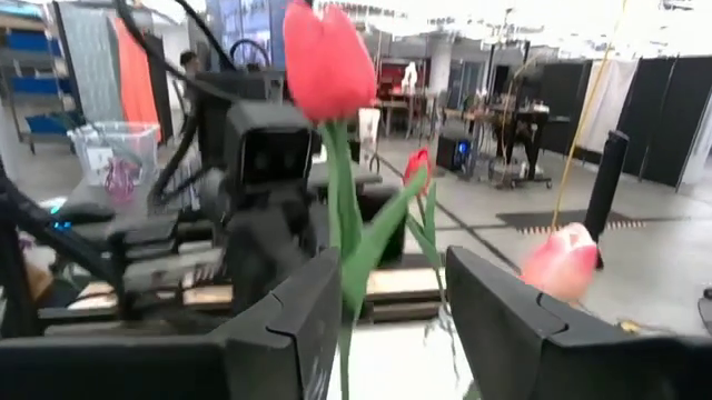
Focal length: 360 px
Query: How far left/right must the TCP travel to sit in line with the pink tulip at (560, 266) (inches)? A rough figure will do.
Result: right by 4
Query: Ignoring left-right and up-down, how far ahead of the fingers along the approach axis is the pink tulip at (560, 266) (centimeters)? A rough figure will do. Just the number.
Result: 7
